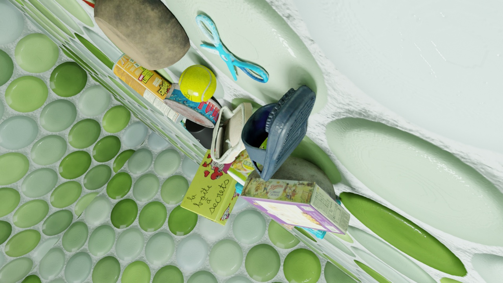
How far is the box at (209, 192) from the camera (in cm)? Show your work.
Edge pixels: (209, 150), (182, 207)
Actual span across the line of sight ≈ 17.6 cm
Span in the image = sqrt((209 - 182)^2 + (207 - 150)^2) = 63 px
Focal length ≈ 360 px
Depth = focal length * actual span / span in the image = 360 * 17.6 / 63 = 100.6 cm
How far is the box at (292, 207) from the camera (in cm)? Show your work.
Edge pixels: (236, 186), (346, 229)
Actual span across the line of sight ≈ 27.5 cm
Span in the image = sqrt((346 - 236)^2 + (229 - 186)^2) = 118 px
Depth = focal length * actual span / span in the image = 360 * 27.5 / 118 = 83.9 cm
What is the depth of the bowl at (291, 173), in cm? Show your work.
Edge pixels: (249, 175), (336, 197)
Actual span across the line of sight ≈ 17.7 cm
Span in the image = sqrt((336 - 249)^2 + (197 - 175)^2) = 90 px
Depth = focal length * actual span / span in the image = 360 * 17.7 / 90 = 70.8 cm
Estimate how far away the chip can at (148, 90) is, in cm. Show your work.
Edge pixels: (114, 63), (182, 118)
Actual span across the line of sight ≈ 23.4 cm
Span in the image = sqrt((182 - 114)^2 + (118 - 63)^2) = 87 px
Depth = focal length * actual span / span in the image = 360 * 23.4 / 87 = 96.8 cm
